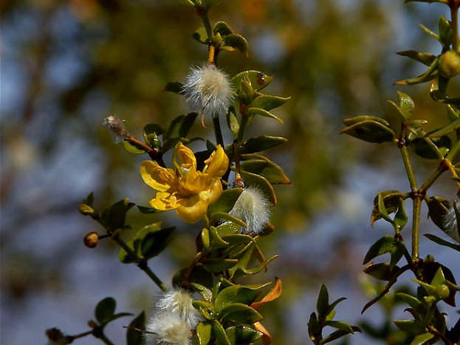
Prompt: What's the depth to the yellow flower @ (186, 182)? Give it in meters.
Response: The z-distance from the camera to the yellow flower @ (186, 182) is 0.197 meters.

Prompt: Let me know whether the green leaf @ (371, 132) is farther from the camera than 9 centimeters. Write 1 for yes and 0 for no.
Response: 1

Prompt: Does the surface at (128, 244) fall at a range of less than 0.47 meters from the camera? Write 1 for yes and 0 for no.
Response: 1

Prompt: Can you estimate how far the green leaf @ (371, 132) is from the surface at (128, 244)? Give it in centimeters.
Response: The 3D distance between the surface at (128, 244) and the green leaf @ (371, 132) comes to 5.2 centimeters.

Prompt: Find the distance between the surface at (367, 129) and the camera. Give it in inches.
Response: Relative to the camera, the surface at (367, 129) sits at a depth of 7.9 inches.

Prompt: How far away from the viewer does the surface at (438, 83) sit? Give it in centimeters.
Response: From where the picture was taken, the surface at (438, 83) is about 19.6 centimeters away.

